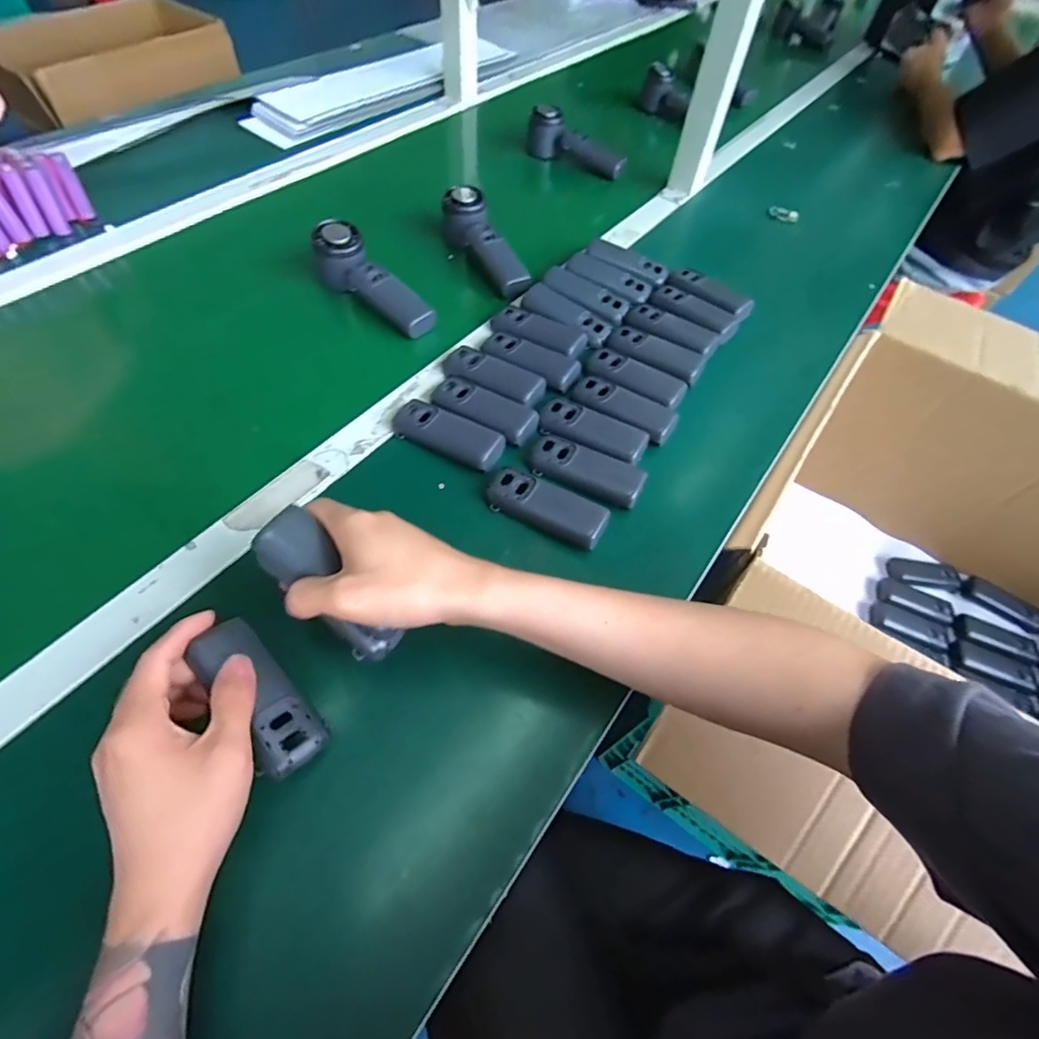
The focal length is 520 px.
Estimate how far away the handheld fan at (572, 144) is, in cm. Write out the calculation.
Edge pixels: (527, 131), (625, 161)
Real span ~ 15.7 cm
Span in the image = sqrt((625 - 527)**2 + (161 - 131)**2) = 102 px
Distance from the camera = focal length * real span / span in the image = 520 * 15.7 / 102 = 80.0 cm
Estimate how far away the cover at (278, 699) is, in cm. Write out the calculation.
Edge pixels: (211, 629), (304, 765)
Real span ~ 10.8 cm
Span in the image = sqrt((304 - 211)**2 + (765 - 629)**2) = 165 px
Distance from the camera = focal length * real span / span in the image = 520 * 10.8 / 165 = 34.0 cm
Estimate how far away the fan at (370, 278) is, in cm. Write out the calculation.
Edge pixels: (315, 228), (417, 338)
Real span ~ 16.7 cm
Span in the image = sqrt((417 - 315)**2 + (338 - 228)**2) = 150 px
Distance from the camera = focal length * real span / span in the image = 520 * 16.7 / 150 = 57.9 cm
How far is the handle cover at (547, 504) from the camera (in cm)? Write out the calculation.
Edge pixels: (488, 481), (603, 533)
Real span ~ 10.7 cm
Span in the image = sqrt((603 - 488)**2 + (533 - 481)**2) = 126 px
Distance from the camera = focal length * real span / span in the image = 520 * 10.7 / 126 = 44.2 cm
